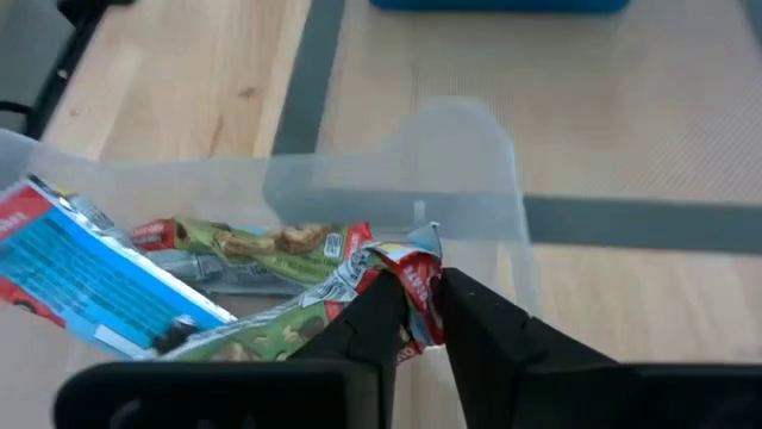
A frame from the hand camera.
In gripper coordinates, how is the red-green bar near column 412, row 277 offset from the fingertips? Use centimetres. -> left by 0.3, up by 0.6, back by 0.8
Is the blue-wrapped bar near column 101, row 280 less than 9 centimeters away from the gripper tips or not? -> nope
